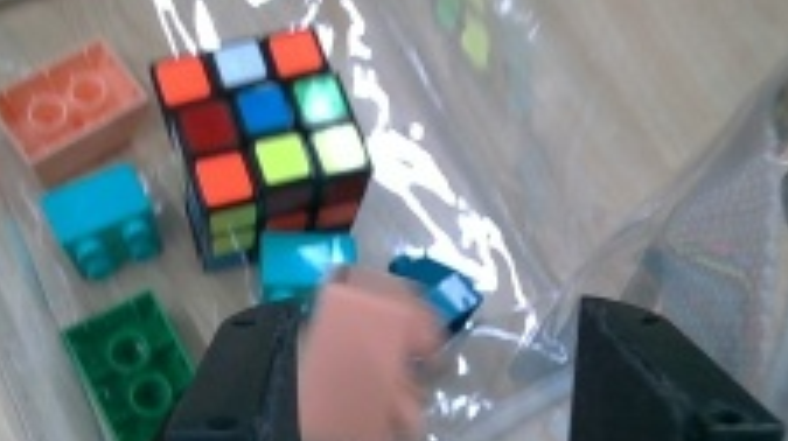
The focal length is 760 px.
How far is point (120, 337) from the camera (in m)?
0.24
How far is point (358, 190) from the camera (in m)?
0.25
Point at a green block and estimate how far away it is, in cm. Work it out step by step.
Position in the image: (124, 348)
Edge pixels: (93, 398), (185, 354)
Size in pixels = √((185 − 93)² + (398 − 354)²) = 102 px
Real size ≈ 3.2 cm
Depth = focal length × real size ÷ size in pixels = 760 × 3.2 ÷ 102 = 23.8 cm
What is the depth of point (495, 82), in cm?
32.4
